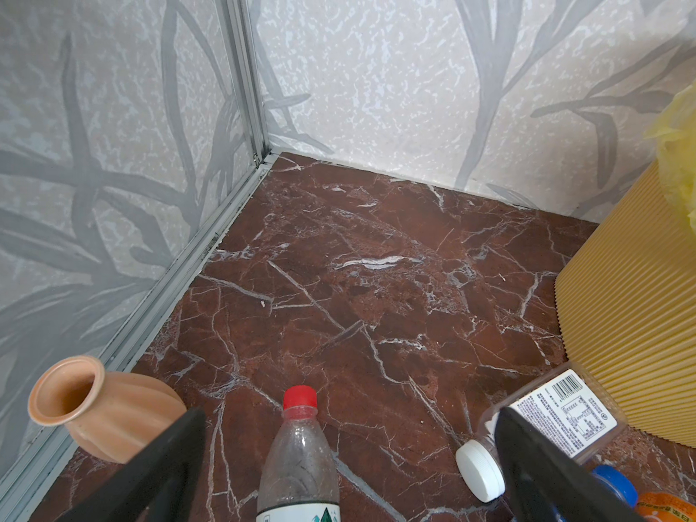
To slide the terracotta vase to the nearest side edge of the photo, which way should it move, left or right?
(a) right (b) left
b
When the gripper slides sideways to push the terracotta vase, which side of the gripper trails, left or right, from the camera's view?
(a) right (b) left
a
